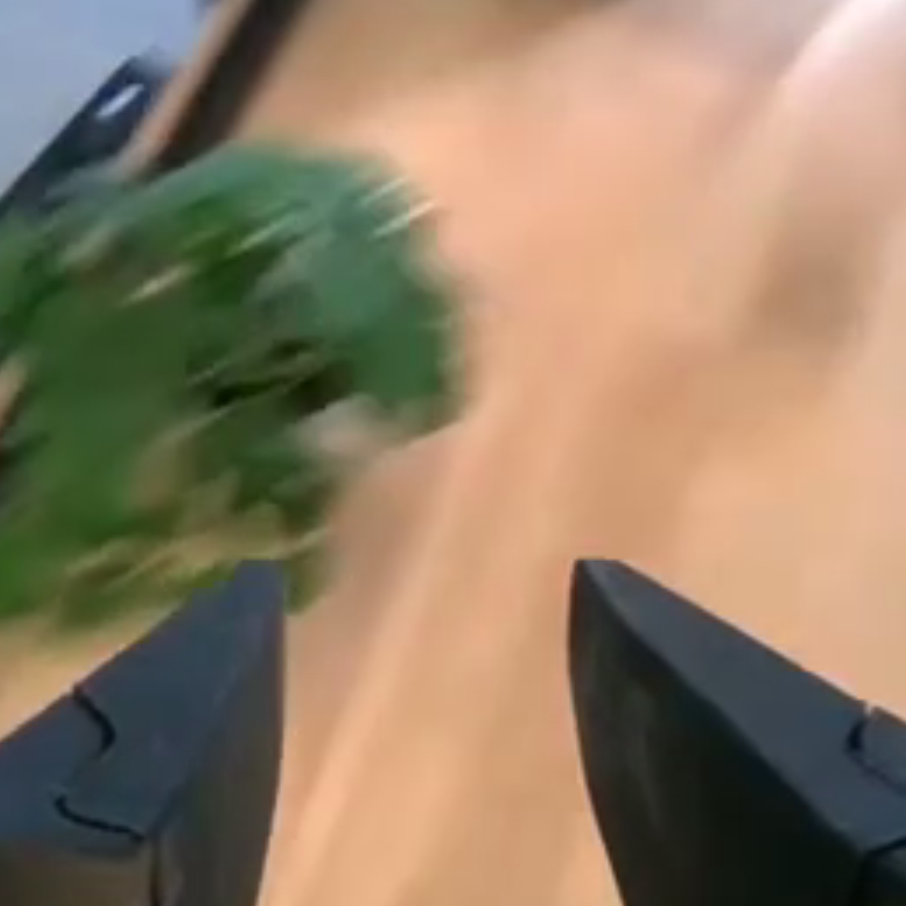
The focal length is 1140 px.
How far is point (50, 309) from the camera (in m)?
0.36
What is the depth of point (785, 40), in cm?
56.0
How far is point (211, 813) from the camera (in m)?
0.08
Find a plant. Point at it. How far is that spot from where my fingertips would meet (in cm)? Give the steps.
Where the fingertips would meet: pixel (413, 615), depth ~ 11.0 cm
Plant: pixel (215, 306), depth ~ 35.0 cm
Forward = object depth - fingertip depth = 35.0 - 11.0 = 24.0 cm
Right of the fingertips ~ -3.9 cm
Down from the fingertips ~ -5.3 cm
Straight-line distance = sqrt(forward**2 + right**2 + down**2) = sqrt(24.0**2 + (-3.9)**2 + (-5.3)**2) = 24.9 cm
